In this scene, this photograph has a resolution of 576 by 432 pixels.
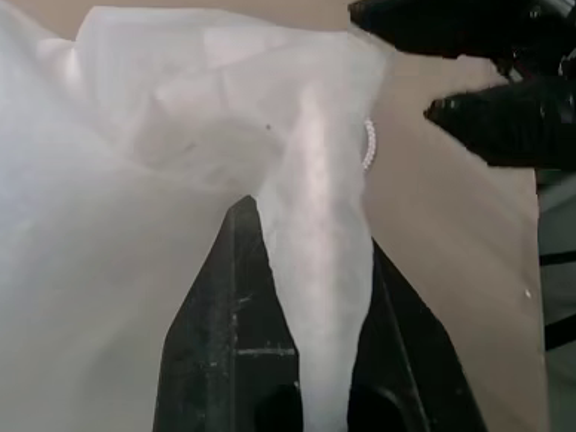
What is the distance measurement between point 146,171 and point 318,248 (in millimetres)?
49

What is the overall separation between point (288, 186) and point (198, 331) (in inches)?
0.81

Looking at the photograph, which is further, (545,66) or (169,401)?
(545,66)

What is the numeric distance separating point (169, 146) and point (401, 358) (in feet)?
0.195

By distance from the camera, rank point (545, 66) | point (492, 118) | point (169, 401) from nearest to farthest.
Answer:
point (169, 401)
point (492, 118)
point (545, 66)

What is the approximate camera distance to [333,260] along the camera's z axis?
67 millimetres

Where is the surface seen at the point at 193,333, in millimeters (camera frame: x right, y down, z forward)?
(-10, 13, 65)

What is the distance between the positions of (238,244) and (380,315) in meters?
0.019

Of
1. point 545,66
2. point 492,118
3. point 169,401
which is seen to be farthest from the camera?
point 545,66

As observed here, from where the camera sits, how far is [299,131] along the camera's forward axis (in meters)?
0.076

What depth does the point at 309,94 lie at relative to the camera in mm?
80

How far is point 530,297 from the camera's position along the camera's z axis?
0.411 meters

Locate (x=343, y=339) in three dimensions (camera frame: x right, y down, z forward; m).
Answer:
(0.006, 0.013, 0.063)

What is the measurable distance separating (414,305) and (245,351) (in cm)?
2.0

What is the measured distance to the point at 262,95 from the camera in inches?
3.45

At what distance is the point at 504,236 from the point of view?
0.431m

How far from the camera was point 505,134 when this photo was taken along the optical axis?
15.0cm

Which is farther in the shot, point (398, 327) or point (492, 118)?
point (492, 118)

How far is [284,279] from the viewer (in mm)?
67

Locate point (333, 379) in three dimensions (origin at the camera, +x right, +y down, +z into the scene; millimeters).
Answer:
(4, 17, 62)

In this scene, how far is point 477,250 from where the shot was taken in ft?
1.303

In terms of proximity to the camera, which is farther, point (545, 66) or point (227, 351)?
point (545, 66)

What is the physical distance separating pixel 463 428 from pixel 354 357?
1.2 centimetres
